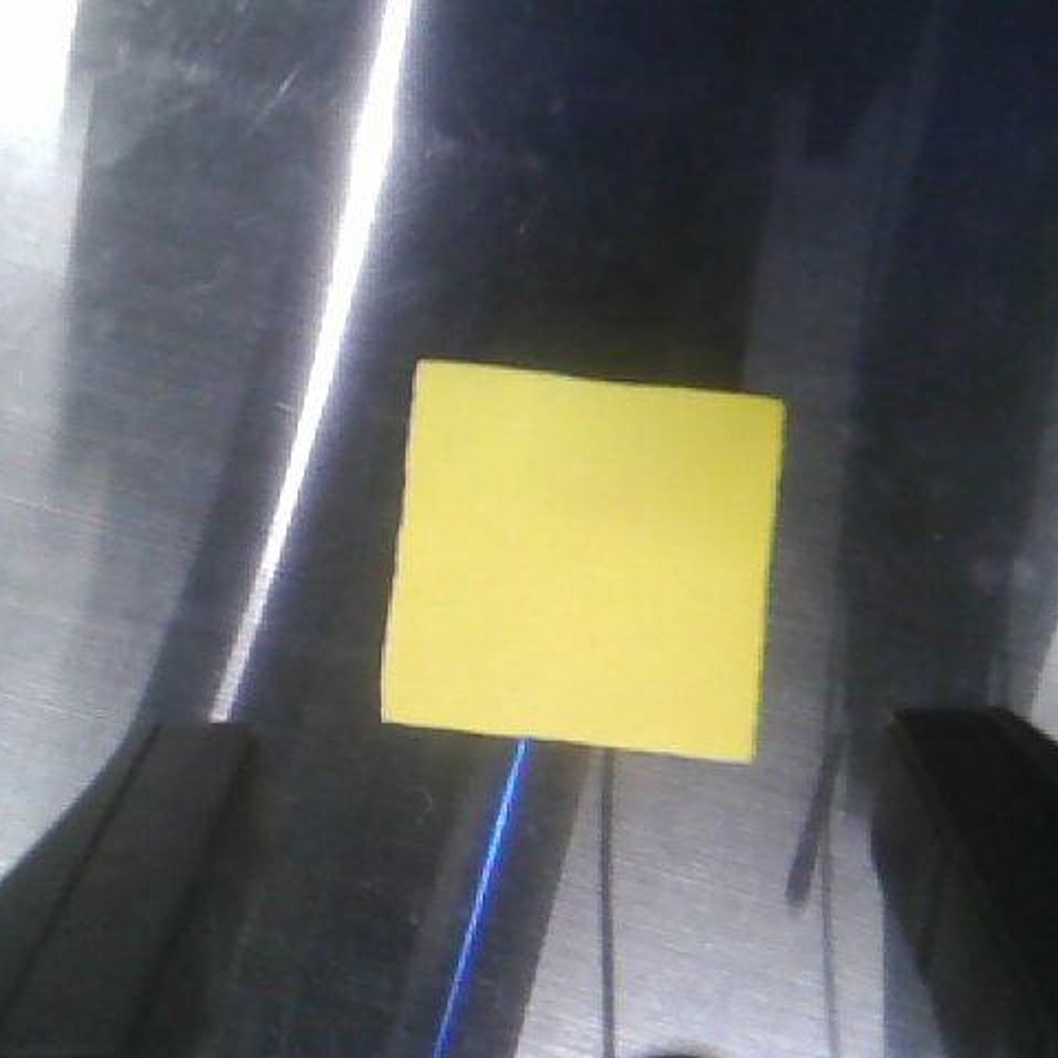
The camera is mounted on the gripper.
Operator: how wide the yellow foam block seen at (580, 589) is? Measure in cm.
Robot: 6.0
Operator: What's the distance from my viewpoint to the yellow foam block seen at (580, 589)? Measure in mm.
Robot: 179
